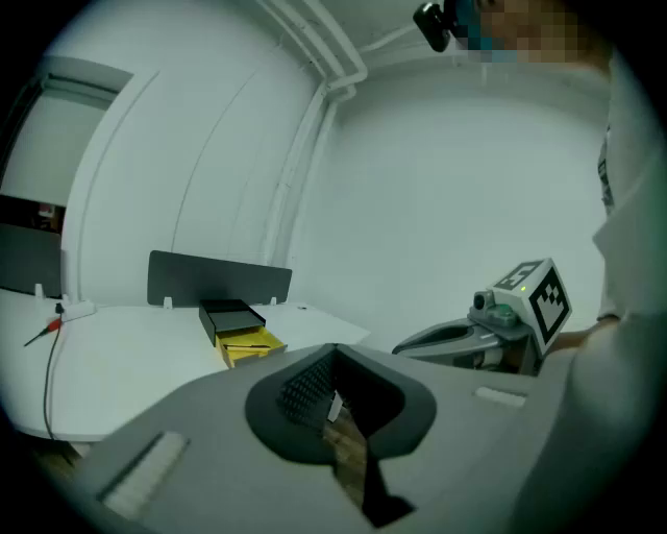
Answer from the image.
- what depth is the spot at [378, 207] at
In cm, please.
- 107.2 cm
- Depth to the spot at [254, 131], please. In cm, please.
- 74.4 cm
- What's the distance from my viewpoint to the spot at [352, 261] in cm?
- 111.6 cm
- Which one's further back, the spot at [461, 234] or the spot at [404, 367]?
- The spot at [461, 234]
